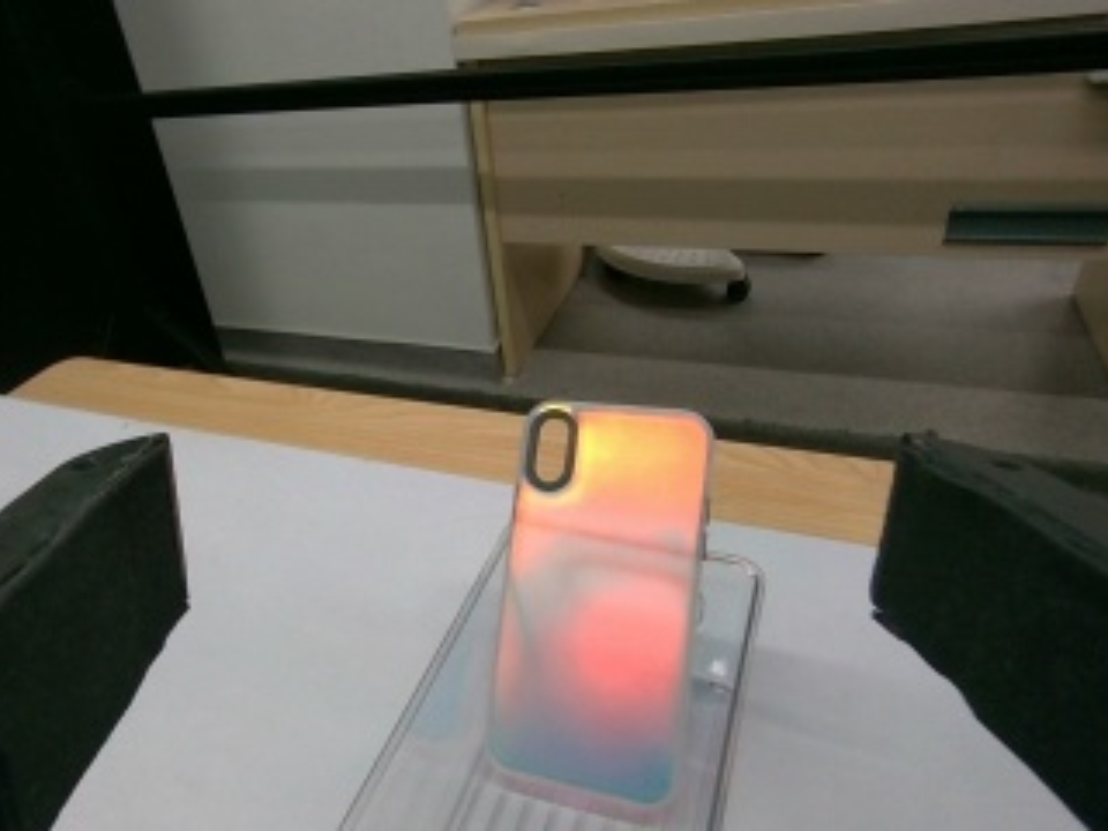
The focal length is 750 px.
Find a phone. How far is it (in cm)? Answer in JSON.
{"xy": [590, 673], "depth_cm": 27.9}
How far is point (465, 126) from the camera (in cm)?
140.1
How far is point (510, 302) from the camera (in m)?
1.633
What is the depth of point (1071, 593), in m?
0.068
